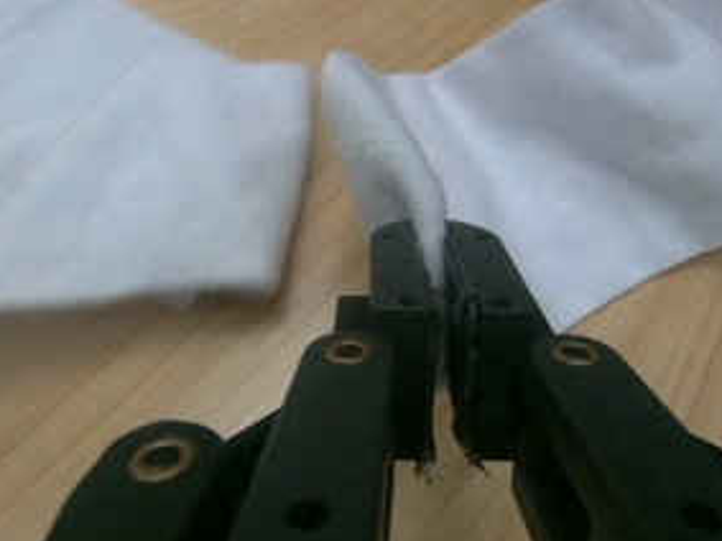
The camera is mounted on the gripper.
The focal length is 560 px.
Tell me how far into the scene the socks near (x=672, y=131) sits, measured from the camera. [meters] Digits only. 0.149
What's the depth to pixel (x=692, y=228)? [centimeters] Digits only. 15.4
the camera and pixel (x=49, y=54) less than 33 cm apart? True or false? true
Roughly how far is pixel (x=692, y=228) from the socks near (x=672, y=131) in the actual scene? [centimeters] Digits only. 2.9
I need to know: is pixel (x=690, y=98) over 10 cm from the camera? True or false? true
